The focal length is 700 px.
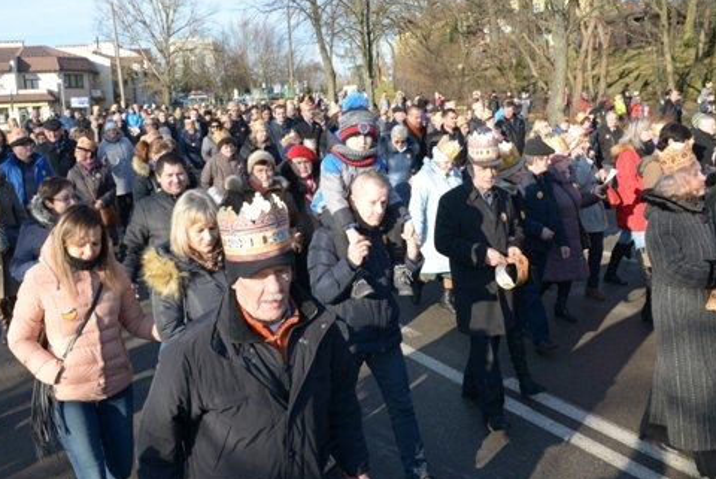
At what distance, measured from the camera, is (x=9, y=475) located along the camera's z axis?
4403mm

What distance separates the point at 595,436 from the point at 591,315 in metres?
2.57

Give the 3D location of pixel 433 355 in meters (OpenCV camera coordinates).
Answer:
(0.65, 1.01, 6.07)

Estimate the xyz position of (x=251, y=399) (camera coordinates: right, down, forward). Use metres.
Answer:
(-0.35, 0.53, 2.30)

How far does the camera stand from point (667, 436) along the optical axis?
4.16 meters

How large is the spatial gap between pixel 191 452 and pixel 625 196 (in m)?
6.22

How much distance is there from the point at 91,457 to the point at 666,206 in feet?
10.7

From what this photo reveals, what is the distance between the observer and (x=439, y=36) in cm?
3471

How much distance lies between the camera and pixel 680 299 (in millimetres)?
3825

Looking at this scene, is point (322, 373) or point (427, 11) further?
point (427, 11)

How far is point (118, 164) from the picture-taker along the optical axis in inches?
426

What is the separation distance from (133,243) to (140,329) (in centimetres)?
95

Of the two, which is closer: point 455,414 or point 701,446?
point 701,446

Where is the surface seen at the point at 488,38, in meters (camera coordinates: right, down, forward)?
(6.48, -10.01, 34.87)

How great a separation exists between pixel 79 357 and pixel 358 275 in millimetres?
1398

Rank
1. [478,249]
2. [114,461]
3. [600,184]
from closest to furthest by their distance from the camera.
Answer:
[114,461] → [478,249] → [600,184]

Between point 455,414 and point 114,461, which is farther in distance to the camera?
point 455,414

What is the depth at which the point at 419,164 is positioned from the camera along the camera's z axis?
13.2 metres

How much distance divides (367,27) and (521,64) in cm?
2103

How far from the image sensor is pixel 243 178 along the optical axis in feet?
22.2

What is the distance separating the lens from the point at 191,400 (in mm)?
2321

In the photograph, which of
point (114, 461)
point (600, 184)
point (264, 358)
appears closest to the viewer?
point (264, 358)

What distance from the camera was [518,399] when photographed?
516cm
